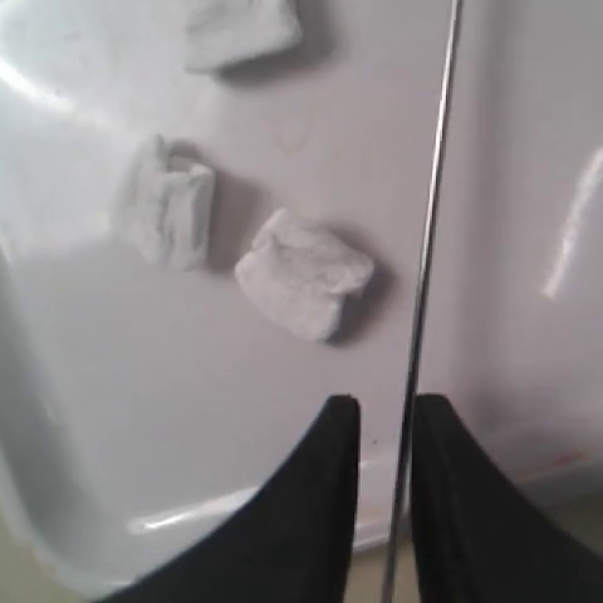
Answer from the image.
(1) Give me the side offset to the thin grey metal skewer, measured from the fingertips. Use m.
Solution: right by 0.01 m
(2) Could you work out how far sideways the hand must move to line up with the small white soft chunk located at <298, 273>? Use m.
Solution: left by 0.02 m
(3) wrist view, fingers at the thin grey metal skewer, up or down?
Solution: up
(4) How far in front of the end effector tip, along its axis, is the small white soft chunk located at <298, 273>? Use m.
Solution: about 0.03 m
(5) I'd like the distance from the camera to the thin grey metal skewer. Use m.
Solution: about 0.14 m
